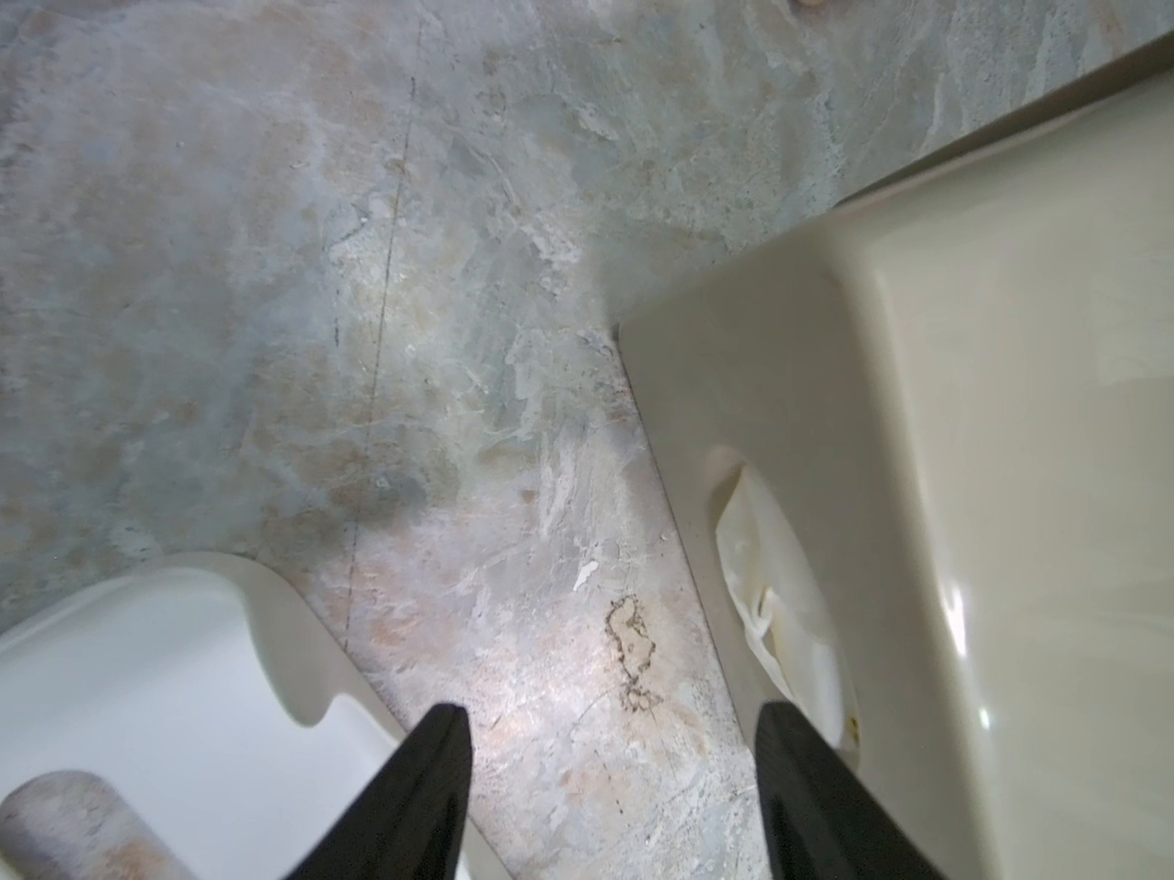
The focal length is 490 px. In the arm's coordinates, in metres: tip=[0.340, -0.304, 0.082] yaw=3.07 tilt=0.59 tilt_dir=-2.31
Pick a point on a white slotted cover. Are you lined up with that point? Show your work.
White slotted cover: pixel (107, 672)
Where the gripper would land: (529, 611)
Gap right in the image ≈ -0.104 m
Gap up in the image ≈ 0.000 m
Image right, in the arm's axes = (cos(yaw), sin(yaw)) = (cos(3.07), sin(3.07)) = (-0.997, 0.072)
Image up, in the arm's axes = (-sin(yaw), cos(yaw)) = (-0.072, -0.997)
Move = gap right * image right + gap up * image up = -0.104 * (-0.997, 0.072) + 0.000 * (-0.072, -0.997) = (0.104, -0.007) m
New position = tip + move = (0.340, -0.304) + (0.104, -0.007) = (0.444, -0.311) m
Distance to move = sqrt(0.104^2 + (-0.007)^2) = 0.104 m
Lined up (within 0.02 m)? 0.104 >= 0.02, so no
